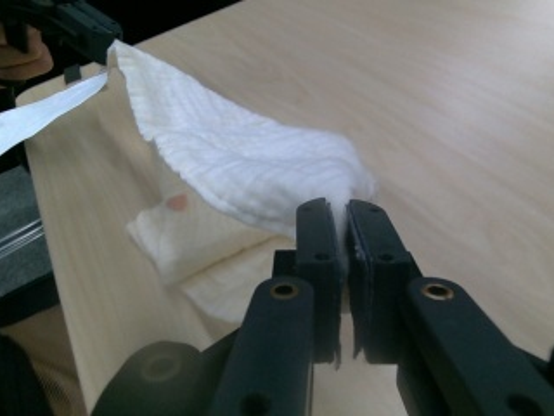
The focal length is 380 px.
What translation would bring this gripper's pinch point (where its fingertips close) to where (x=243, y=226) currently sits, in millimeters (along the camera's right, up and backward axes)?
(-39, -6, -140)

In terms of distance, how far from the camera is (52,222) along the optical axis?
31.4cm

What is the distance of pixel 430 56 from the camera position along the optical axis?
0.372 metres

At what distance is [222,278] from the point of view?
244mm

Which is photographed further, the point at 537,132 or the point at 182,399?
the point at 537,132

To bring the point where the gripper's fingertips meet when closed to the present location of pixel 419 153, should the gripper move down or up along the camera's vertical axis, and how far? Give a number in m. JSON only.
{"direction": "up", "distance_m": 0.049}

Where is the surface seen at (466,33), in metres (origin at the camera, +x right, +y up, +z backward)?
(0.203, 0.187, -0.387)

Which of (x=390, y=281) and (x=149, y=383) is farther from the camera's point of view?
(x=390, y=281)

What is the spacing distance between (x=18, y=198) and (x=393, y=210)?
5.344 ft

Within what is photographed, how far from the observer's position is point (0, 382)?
287 millimetres

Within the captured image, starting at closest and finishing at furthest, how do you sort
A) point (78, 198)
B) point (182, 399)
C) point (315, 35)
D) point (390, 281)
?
1. point (182, 399)
2. point (390, 281)
3. point (78, 198)
4. point (315, 35)

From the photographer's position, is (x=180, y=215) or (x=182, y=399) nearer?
(x=182, y=399)

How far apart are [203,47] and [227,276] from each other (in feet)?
1.151

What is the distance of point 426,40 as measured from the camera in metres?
0.394

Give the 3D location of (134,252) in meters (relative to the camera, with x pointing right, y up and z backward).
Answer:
(-0.101, -0.031, -0.274)

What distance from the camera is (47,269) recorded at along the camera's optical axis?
1.210 metres

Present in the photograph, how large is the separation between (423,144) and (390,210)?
7.3 centimetres

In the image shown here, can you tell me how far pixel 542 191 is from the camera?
0.238 meters

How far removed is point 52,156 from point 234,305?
10.55 inches

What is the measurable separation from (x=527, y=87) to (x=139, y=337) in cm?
35.9

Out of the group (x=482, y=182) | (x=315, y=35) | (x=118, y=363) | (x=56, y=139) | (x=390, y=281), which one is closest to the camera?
(x=390, y=281)

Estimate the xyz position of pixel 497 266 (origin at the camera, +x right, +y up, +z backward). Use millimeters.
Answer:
(129, -34, -210)

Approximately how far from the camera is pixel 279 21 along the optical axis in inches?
19.49

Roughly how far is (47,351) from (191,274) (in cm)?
16.6

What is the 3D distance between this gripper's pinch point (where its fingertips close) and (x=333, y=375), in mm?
112

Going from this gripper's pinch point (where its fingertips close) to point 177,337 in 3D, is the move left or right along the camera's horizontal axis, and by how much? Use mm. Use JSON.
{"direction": "left", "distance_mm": 75}

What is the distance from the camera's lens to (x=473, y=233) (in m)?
0.228
